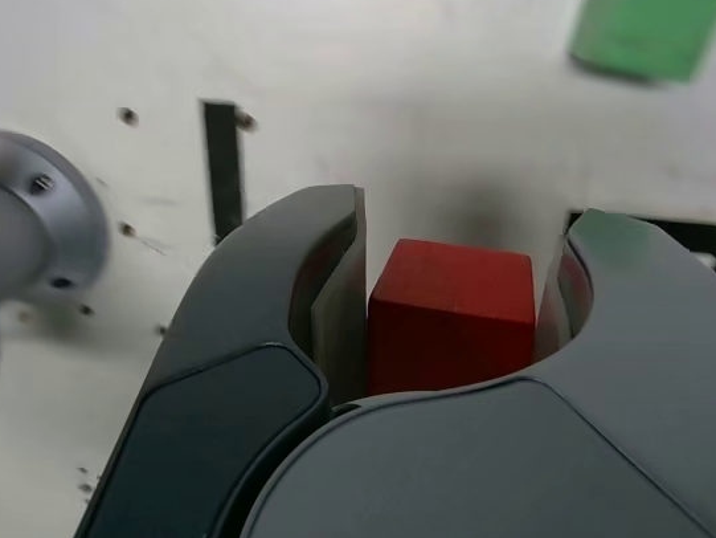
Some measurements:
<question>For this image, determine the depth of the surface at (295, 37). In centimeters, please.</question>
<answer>23.8 cm</answer>
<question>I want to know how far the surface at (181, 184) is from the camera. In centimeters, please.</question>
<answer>28.0 cm</answer>
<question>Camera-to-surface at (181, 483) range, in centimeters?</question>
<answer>6.1 cm</answer>
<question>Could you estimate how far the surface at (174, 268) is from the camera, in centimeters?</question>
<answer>30.6 cm</answer>
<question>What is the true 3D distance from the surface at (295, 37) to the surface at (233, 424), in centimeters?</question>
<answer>21.4 cm</answer>
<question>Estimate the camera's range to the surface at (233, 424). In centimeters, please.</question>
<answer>6.7 cm</answer>
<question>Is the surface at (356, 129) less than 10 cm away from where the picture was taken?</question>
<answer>no</answer>
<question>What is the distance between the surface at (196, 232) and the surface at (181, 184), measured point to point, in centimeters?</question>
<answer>2.9 cm</answer>
